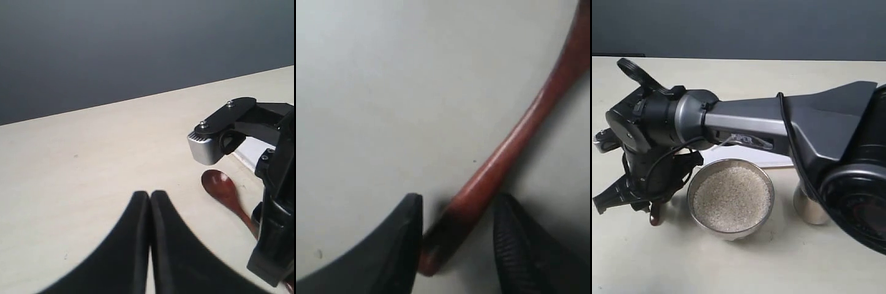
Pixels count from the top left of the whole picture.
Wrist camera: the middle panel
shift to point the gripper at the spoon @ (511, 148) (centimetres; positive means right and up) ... (2.0, 2.7)
